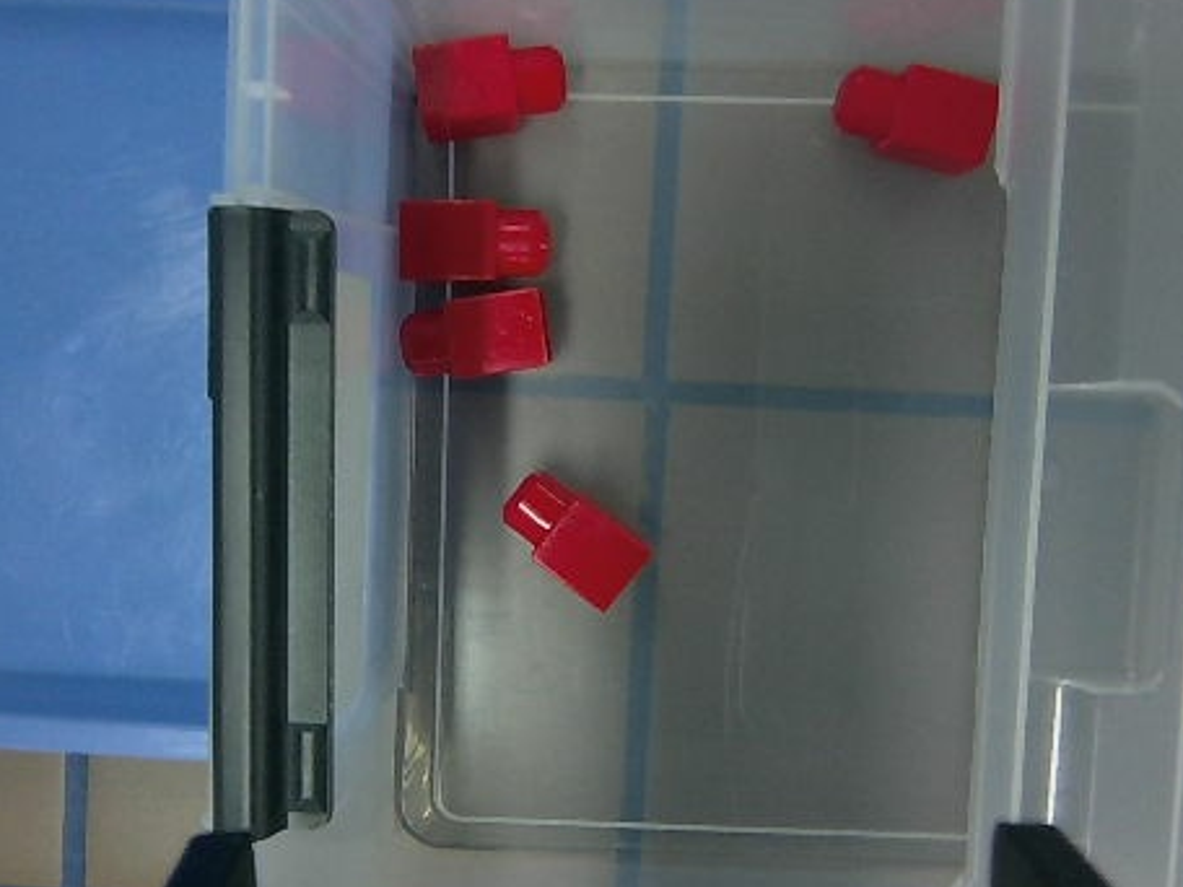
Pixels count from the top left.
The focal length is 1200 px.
- Let me know the length of the red block at (582, 545). No need to be exact.
- 0.06 meters
- Ignore everything else; how wide is the red block at (582, 545)? No need to be exact.
- 0.03 meters
- Give me the depth of the red block at (582, 545). No need to be exact.
- 0.46 meters
